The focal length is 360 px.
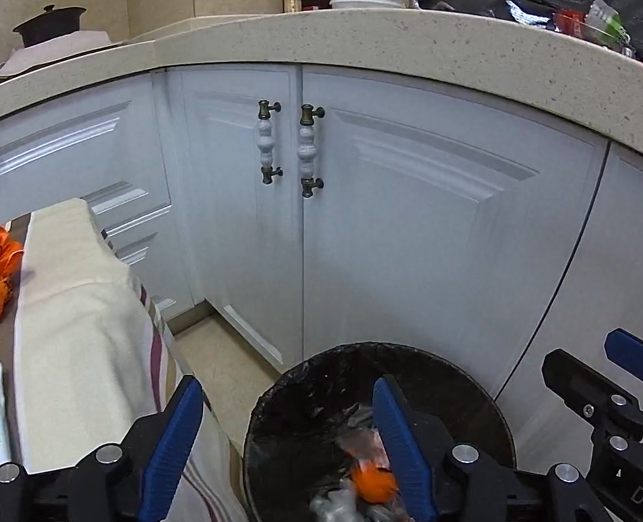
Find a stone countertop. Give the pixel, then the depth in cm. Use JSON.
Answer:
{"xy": [465, 48], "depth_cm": 22.9}

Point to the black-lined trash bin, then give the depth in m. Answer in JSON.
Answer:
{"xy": [282, 426], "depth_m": 0.359}

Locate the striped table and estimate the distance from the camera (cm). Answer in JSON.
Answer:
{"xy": [81, 337], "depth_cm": 17.8}

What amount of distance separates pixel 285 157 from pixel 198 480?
1.314 ft

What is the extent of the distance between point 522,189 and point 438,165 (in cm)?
8.6

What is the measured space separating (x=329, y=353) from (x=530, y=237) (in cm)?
24.1

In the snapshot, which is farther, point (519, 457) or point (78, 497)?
point (519, 457)

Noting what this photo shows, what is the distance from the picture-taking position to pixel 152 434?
0.262 ft

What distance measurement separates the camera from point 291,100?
0.423 m

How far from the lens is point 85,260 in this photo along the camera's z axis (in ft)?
0.815

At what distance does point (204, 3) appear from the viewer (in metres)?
0.656

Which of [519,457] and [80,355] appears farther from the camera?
[519,457]

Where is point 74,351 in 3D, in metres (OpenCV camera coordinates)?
(-0.141, 0.050, 0.169)

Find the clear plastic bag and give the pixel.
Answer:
(338,520)

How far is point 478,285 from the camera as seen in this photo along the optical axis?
346 mm

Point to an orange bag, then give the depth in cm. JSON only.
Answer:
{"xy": [374, 482], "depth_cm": 33.9}

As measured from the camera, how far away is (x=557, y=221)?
0.262 meters

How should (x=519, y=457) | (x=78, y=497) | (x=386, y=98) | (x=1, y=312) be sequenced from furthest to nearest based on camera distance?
(x=519, y=457) > (x=386, y=98) > (x=1, y=312) > (x=78, y=497)

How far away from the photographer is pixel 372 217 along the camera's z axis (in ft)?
1.369

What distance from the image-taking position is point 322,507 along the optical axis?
0.322 metres

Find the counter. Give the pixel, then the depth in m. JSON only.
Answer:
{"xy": [347, 26], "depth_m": 0.293}

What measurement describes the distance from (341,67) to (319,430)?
0.412 m

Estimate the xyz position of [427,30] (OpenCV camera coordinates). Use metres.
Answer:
(0.089, -0.187, 0.244)
